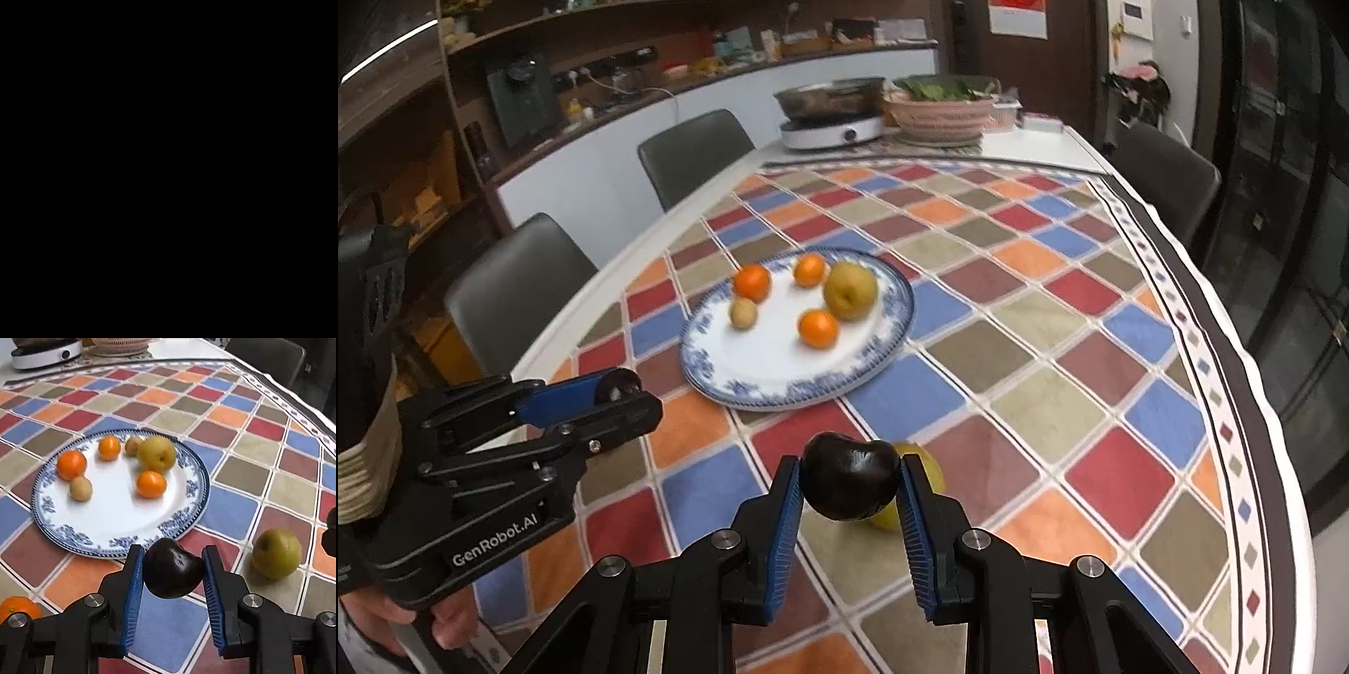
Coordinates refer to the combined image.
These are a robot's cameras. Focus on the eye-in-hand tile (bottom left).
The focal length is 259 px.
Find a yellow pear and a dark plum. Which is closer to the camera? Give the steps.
Yellow pear: pixel (156, 454), depth ≈ 30.5 cm
Dark plum: pixel (172, 573), depth ≈ 10.7 cm
Depths: 10.7 < 30.5
Answer: dark plum
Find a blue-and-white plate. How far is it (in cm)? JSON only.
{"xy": [109, 525], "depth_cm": 26.8}
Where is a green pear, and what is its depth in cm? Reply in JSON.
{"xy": [277, 553], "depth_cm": 20.9}
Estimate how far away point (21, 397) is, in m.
0.51
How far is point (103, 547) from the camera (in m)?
0.24
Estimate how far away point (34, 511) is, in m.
0.26
